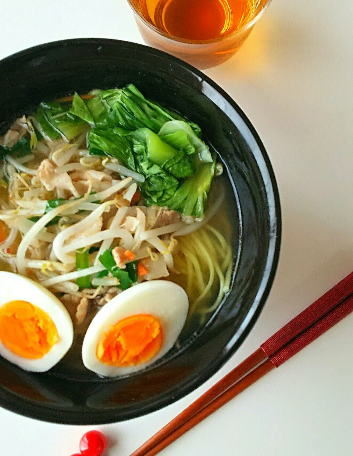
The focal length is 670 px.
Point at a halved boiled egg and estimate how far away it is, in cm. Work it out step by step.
Position in the image: (135, 329)
Edges: (86, 367), (183, 290)
Size in pixels = sqrt((183 - 86)**2 + (367 - 290)**2) = 124 px
Real size ~ 5.4 cm
Depth = focal length * real size / size in pixels = 670 * 5.4 / 124 = 29.2 cm
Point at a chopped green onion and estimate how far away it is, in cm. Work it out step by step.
Position in the image: (115, 269)
Edges: (102, 253), (128, 286)
Size in pixels = sqrt((128 - 102)**2 + (286 - 253)**2) = 42 px
Real size ~ 1.9 cm
Depth = focal length * real size / size in pixels = 670 * 1.9 / 42 = 30.3 cm
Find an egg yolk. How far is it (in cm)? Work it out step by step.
Position in the image: (130, 341)
Edges: (97, 357), (160, 326)
Size in pixels = sqrt((160 - 97)**2 + (357 - 326)**2) = 70 px
Real size ~ 3.1 cm
Depth = focal length * real size / size in pixels = 670 * 3.1 / 70 = 29.7 cm
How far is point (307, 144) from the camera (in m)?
0.321
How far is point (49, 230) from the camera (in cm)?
30.5
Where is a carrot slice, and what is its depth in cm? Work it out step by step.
Position in the image: (71, 98)
Edges: (57, 100), (95, 95)
Size in pixels = sqrt((95 - 57)**2 + (100 - 95)**2) = 38 px
Real size ~ 1.8 cm
Depth = focal length * real size / size in pixels = 670 * 1.8 / 38 = 31.7 cm
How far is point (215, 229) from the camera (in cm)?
31.6
